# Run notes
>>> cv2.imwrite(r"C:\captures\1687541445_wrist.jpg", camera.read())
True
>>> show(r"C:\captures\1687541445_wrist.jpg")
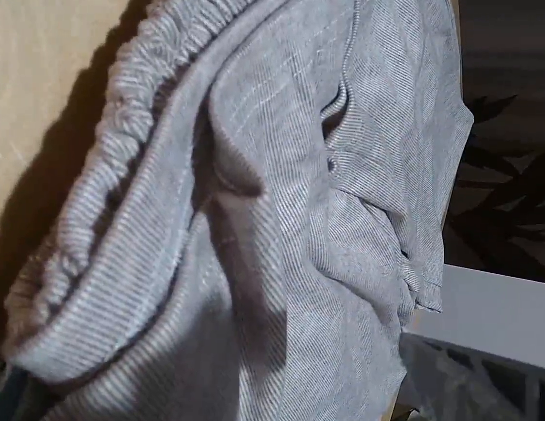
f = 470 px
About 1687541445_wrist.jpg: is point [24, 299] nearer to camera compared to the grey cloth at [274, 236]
Yep.
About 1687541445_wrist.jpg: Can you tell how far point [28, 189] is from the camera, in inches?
Approx. 3.9 in.
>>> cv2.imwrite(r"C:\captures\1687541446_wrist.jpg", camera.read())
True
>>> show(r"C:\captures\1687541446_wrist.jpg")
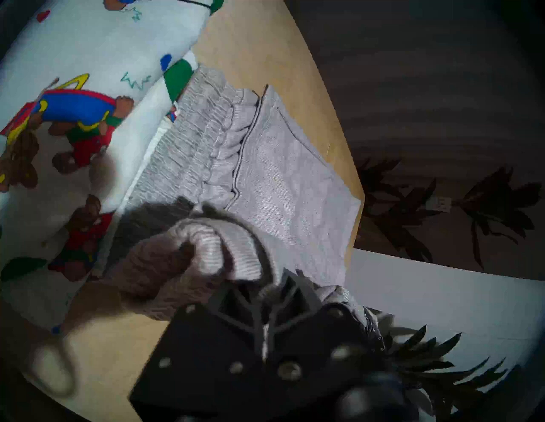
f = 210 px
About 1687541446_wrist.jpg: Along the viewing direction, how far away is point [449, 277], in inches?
Approx. 23.8 in.
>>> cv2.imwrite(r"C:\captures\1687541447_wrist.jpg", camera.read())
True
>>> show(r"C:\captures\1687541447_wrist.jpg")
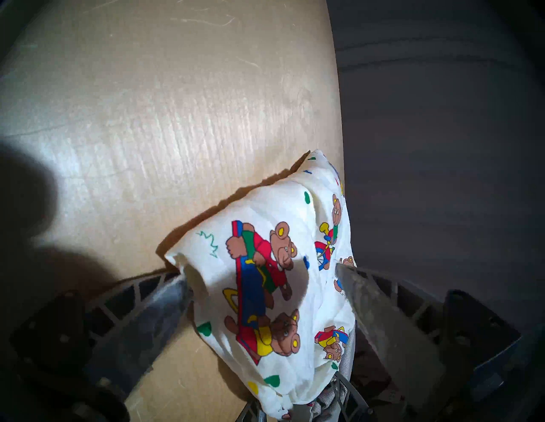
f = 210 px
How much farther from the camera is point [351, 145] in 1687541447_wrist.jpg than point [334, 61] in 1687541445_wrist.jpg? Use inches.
25.9 in.
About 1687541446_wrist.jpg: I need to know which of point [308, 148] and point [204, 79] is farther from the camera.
Point [308, 148].
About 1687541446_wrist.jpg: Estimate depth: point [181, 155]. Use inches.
Approx. 5.9 in.
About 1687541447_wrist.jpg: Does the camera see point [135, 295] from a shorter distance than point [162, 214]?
Yep.
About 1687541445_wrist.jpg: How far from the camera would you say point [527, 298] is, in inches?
Approx. 31.5 in.
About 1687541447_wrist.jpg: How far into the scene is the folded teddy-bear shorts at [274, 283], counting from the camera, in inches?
Approx. 4.4 in.
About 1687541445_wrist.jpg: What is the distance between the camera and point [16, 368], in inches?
Approx. 3.2 in.
